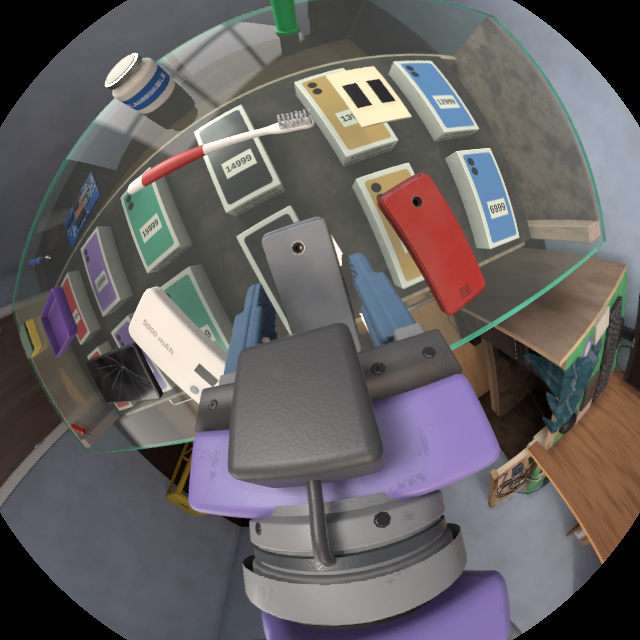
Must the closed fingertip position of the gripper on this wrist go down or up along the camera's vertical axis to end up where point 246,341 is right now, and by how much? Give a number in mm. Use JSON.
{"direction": "down", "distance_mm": 36}

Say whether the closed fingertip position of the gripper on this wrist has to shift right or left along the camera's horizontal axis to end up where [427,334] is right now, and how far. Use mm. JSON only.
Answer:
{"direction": "right", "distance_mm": 45}

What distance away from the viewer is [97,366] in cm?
19.7

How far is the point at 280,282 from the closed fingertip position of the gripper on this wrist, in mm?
22

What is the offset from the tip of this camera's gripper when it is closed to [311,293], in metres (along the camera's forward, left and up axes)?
(0.007, -0.001, -0.005)

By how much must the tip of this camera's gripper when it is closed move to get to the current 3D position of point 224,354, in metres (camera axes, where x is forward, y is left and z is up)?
(0.034, 0.079, -0.056)

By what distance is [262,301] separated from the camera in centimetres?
14.0

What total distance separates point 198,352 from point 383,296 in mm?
161

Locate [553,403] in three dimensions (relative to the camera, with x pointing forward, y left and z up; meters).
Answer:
(0.375, -0.695, -0.248)

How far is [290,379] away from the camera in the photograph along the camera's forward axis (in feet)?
0.157

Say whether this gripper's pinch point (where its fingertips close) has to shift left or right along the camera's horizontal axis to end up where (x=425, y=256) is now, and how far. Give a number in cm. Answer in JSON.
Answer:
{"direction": "right", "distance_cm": 8.8}

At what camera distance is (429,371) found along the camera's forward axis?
0.204 ft

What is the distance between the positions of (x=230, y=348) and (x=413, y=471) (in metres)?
0.097

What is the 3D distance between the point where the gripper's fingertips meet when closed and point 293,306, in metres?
0.022

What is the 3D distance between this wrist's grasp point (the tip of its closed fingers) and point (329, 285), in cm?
1.5

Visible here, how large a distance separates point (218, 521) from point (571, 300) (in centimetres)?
261.1

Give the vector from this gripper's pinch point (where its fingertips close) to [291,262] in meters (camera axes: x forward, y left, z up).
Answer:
(0.000, 0.013, 0.016)

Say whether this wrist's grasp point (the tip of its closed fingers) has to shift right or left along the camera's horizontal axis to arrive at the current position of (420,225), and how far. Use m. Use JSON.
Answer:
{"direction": "right", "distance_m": 0.083}

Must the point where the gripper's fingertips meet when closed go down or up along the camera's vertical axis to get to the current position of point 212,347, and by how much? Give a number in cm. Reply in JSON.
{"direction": "down", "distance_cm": 4.9}

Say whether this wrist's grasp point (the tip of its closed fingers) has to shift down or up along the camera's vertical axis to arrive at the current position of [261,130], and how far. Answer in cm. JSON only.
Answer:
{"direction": "up", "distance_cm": 12.8}
